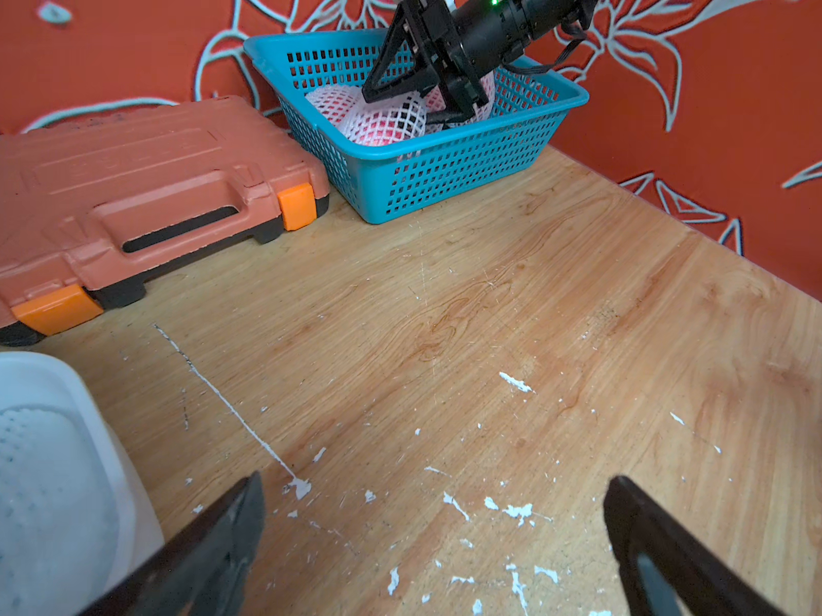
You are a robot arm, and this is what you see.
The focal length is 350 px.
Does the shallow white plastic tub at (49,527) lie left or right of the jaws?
left
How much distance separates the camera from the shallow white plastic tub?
18.8 centimetres
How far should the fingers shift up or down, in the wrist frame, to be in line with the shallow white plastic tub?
down: 10.1 centimetres
